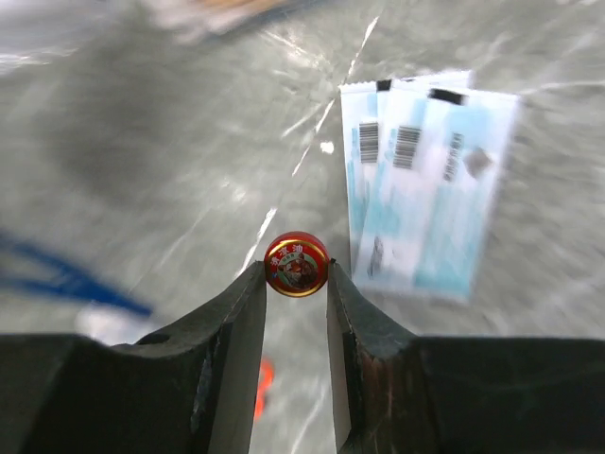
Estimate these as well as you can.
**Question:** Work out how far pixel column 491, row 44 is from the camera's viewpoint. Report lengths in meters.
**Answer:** Around 0.166 m.

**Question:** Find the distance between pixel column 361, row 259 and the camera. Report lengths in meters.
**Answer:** Around 0.195 m.

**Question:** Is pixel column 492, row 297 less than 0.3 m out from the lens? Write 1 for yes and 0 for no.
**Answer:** 1

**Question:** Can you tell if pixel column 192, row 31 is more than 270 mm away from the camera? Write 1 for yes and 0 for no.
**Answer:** 0

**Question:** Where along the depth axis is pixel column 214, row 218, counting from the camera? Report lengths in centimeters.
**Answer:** Around 19.9 cm.

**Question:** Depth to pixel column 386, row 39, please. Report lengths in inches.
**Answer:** Around 6.6 in.

